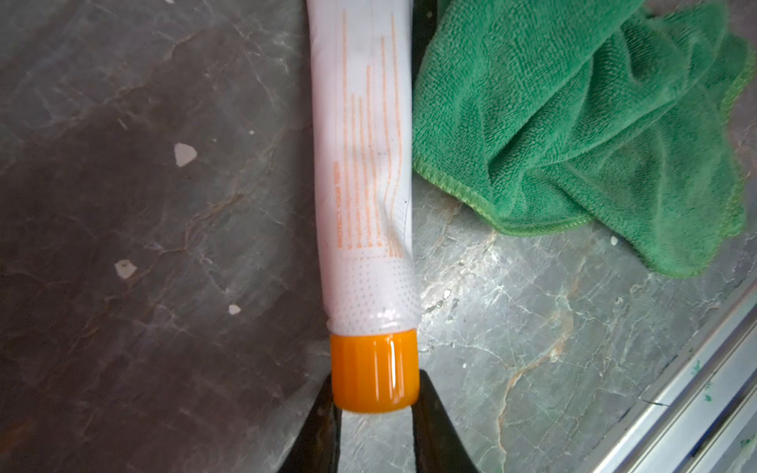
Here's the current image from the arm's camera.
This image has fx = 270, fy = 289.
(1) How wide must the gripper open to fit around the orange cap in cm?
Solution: Somewhere near 2.6 centimetres.
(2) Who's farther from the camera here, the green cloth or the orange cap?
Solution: The green cloth lies farther out.
